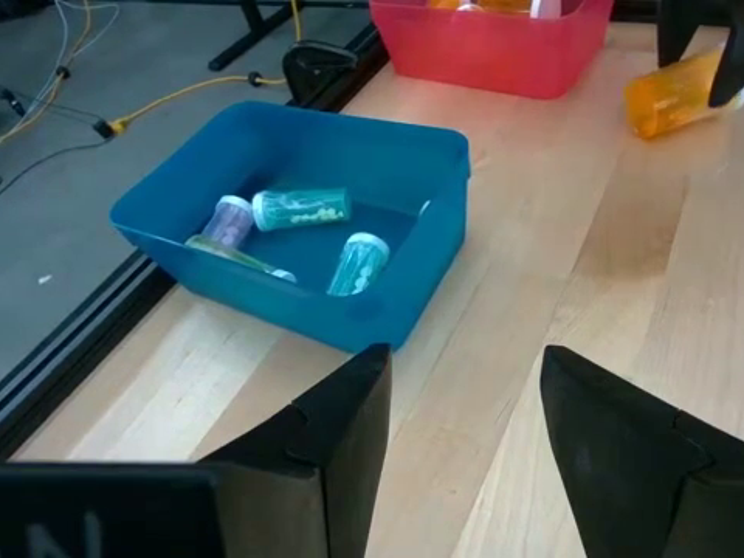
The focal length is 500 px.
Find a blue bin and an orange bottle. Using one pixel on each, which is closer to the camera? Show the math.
Blue bin: at (419, 272), depth ≈ 26.4 cm
Orange bottle: at (673, 95), depth ≈ 33.6 cm
Depths: 26.4 < 33.6
Answer: blue bin
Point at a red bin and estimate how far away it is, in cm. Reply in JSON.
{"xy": [496, 45], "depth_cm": 39.7}
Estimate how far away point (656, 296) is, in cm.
27.1
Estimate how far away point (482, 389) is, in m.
0.254
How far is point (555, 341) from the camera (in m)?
0.264
